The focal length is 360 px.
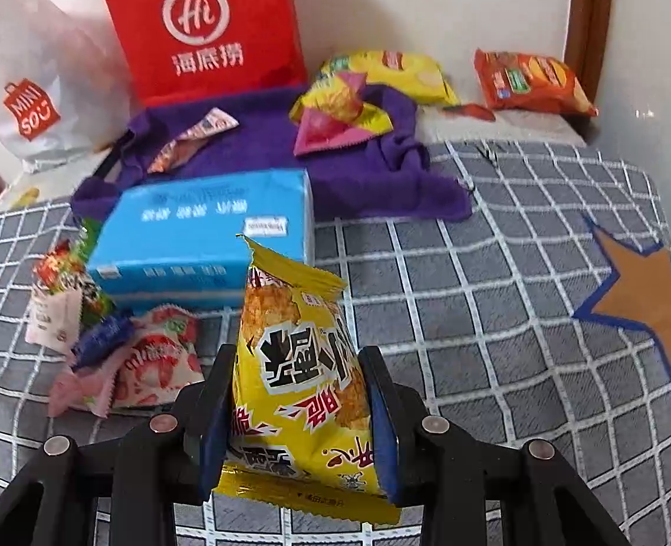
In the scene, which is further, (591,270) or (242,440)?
(591,270)

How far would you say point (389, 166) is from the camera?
323 millimetres

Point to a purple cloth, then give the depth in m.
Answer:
(352,180), 0.273 m

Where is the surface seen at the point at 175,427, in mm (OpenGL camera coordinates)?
(-36, -36, -73)

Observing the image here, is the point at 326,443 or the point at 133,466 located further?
the point at 326,443

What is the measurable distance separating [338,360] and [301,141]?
298 mm

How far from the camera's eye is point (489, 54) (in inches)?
17.22

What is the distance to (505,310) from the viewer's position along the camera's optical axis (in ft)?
0.769

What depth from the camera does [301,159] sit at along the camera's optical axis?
0.351 metres

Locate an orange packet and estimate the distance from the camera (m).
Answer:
[529, 82], 0.415 m

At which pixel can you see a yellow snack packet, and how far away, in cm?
[299, 381], 8.6 cm

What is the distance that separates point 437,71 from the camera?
1.406ft

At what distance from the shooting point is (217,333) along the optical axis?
235 millimetres

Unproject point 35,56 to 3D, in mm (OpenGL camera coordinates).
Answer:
(-370, 274, -275)

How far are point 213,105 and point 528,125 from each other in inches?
16.42

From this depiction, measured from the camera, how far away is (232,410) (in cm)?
9.0

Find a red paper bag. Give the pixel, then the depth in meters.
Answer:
(204, 20), 0.334 meters

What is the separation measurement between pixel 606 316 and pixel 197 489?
0.284 metres

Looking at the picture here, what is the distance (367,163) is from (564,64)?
1.374 ft

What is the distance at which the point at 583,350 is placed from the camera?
206 millimetres

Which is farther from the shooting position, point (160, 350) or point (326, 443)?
point (160, 350)

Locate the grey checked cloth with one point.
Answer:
(499,333)

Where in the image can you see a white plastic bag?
(22,79)
